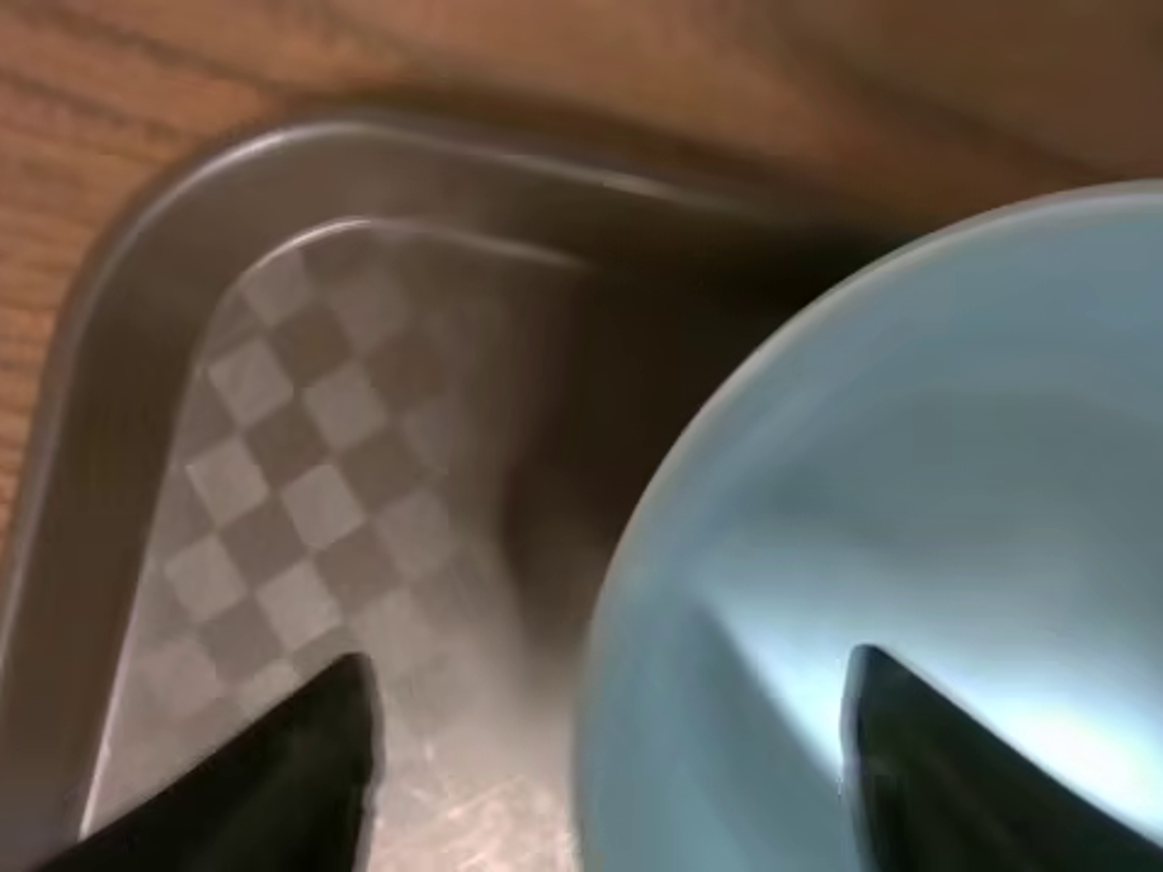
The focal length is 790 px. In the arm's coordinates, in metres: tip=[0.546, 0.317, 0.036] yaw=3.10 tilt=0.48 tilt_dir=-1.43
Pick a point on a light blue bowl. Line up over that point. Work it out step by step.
Light blue bowl: at (1106, 601)
Where the gripper would land: (618, 647)
Offset right in the image ~ 0.070 m
Offset up in the image ~ 0.013 m
Image right, in the arm's axes = (cos(yaw), sin(yaw)) = (cos(3.10), sin(3.10)) = (-0.999, 0.042)
Image up, in the arm's axes = (-sin(yaw), cos(yaw)) = (-0.042, -0.999)
Move = offset right * image right + offset up * image up = 0.070 * (-0.999, 0.042) + 0.013 * (-0.042, -0.999) = (-0.070, -0.010) m
Goal = tip + move = (0.546, 0.317) + (-0.070, -0.010) = (0.476, 0.307) m
Distance to move = sqrt((-0.070)**2 + (-0.010)**2) = 0.071 m
Lined up before moving (within 0.02 m)? 0.071 >= 0.02, so no
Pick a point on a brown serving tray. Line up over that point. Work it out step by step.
Brown serving tray: at (391, 265)
Where the gripper would land: (618, 647)
Offset right in the image ~ -0.040 m
Offset up in the image ~ 0.065 m
Image right, in the arm's axes = (cos(yaw), sin(yaw)) = (cos(3.10), sin(3.10)) = (-0.999, 0.042)
Image up, in the arm's axes = (-sin(yaw), cos(yaw)) = (-0.042, -0.999)
Move = offset right * image right + offset up * image up = -0.040 * (-0.999, 0.042) + 0.065 * (-0.042, -0.999) = (0.037, -0.067) m
Goal = tip + move = (0.546, 0.317) + (0.037, -0.067) = (0.583, 0.250) m
Distance to move = sqrt(0.037**2 + (-0.067)**2) = 0.077 m
Lined up before moving (within 0.02 m)? 0.077 >= 0.02, so no
